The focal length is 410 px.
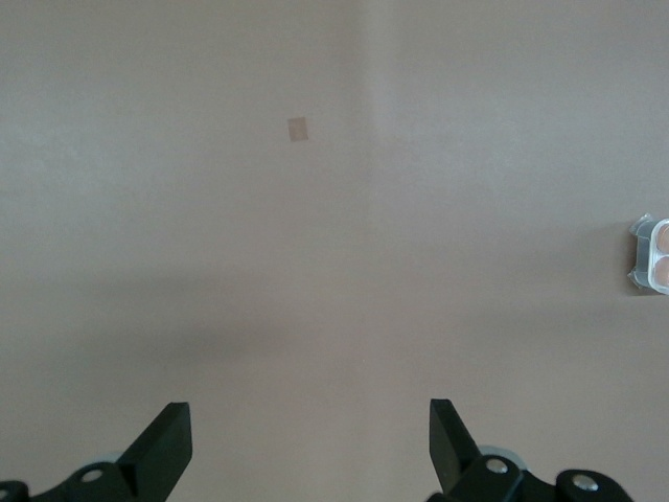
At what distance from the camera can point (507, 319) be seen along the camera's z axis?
1.892 feet

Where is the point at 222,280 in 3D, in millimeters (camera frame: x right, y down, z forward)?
(-157, 34, 551)

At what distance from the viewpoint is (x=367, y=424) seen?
58.9 centimetres

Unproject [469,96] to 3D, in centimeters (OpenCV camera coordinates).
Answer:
(17.4, -20.9, 53.1)

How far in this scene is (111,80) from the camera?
50.9 centimetres

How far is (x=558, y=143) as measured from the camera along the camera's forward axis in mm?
545

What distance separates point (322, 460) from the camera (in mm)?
593

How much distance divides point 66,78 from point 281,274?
0.37m

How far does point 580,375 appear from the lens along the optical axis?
23.37 inches

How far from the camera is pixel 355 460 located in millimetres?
596

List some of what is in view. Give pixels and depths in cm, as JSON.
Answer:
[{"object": "box", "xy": [653, 254], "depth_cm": 55.2}]

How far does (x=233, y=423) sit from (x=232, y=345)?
11.6 centimetres

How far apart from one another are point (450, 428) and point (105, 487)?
3.81 inches

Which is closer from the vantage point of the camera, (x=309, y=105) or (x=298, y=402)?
(x=309, y=105)

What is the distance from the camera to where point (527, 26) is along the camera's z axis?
20.53 inches

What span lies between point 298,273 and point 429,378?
0.24 meters

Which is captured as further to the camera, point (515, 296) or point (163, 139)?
point (515, 296)
